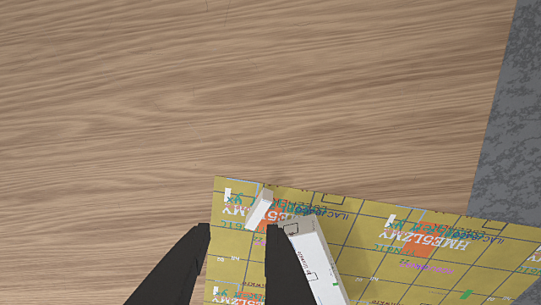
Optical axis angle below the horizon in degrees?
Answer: 55
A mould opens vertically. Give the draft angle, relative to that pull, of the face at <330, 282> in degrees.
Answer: 90
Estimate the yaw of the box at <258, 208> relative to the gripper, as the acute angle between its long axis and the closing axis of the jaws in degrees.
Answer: 66
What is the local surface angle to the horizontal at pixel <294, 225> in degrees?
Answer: 90
